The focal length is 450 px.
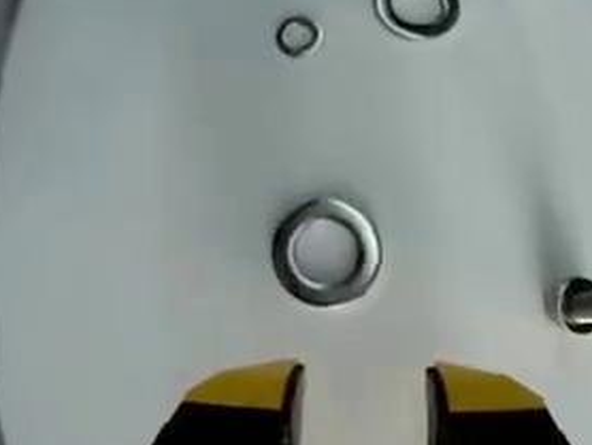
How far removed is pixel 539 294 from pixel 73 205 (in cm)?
17.7

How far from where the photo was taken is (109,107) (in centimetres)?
17.4

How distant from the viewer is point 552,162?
0.144m

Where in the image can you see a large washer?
(324,250)

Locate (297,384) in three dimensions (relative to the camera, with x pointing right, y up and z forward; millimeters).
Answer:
(0, -37, 98)

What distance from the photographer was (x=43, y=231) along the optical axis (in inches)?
6.61

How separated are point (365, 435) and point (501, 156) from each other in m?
0.107

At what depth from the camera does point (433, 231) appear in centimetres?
14.6

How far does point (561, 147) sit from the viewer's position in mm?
145

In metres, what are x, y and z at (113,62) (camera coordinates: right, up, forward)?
(-0.081, 0.067, 0.178)

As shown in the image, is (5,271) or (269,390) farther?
(5,271)

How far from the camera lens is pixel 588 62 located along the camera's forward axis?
14.8 cm

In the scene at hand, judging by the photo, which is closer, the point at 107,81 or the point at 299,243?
the point at 299,243

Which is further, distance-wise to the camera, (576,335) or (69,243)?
(69,243)

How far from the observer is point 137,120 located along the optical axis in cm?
17.0

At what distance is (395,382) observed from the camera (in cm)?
13.9

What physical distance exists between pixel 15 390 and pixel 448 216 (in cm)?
18.8

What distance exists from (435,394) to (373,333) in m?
0.050
